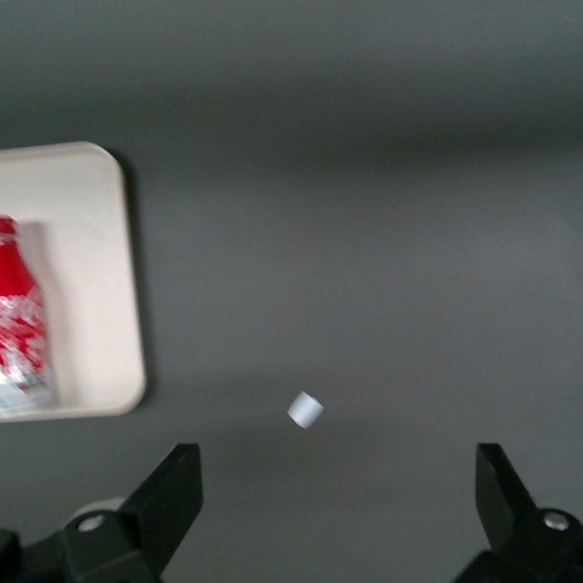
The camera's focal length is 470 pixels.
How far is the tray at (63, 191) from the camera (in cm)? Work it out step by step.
Actual span: about 27.5 cm
Edges: (41, 147), (58, 416)
Span in the image = sqrt((58 - 41)^2 + (416 - 147)^2) = 270 px
Distance from the camera = focal length * actual span / span in the image = 470 * 27.5 / 270 = 47.9 cm
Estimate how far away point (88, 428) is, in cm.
48.0
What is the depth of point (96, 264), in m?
0.47
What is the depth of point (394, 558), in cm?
46.8
